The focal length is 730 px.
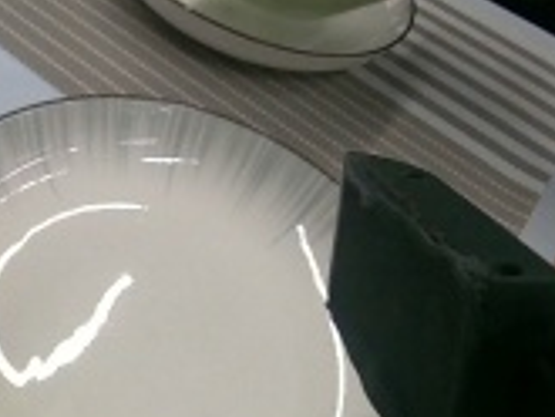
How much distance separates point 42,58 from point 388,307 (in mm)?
283

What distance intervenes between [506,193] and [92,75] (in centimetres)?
21.7

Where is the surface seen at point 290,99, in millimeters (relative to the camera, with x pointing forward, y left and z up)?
(387, -5, 56)

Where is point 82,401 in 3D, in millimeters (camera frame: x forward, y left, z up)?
(222, 61, -61)

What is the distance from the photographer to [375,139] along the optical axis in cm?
39.0

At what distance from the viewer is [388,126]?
404mm

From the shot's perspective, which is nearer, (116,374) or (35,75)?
(116,374)

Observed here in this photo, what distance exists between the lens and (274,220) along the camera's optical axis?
29.4cm

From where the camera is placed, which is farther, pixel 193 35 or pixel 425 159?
pixel 425 159

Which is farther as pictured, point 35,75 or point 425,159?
point 425,159

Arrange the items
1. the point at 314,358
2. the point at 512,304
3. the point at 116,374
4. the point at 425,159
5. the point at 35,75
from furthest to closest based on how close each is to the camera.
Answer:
1. the point at 425,159
2. the point at 35,75
3. the point at 314,358
4. the point at 116,374
5. the point at 512,304

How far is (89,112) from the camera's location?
27.0 cm

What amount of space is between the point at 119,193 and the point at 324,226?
0.080 m

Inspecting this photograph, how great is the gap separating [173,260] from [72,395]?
0.230ft

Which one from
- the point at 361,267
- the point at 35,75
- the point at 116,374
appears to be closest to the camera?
the point at 361,267

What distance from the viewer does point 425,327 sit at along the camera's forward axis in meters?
0.089

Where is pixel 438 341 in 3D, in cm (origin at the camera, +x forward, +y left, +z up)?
(8.7, -1.7, -1.5)

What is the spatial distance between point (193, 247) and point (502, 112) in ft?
0.799

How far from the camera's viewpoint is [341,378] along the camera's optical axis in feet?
0.868

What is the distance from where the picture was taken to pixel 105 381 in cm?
23.0

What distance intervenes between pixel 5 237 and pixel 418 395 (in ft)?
0.620

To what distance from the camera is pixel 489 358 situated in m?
0.083

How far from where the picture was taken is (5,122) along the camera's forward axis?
0.810ft
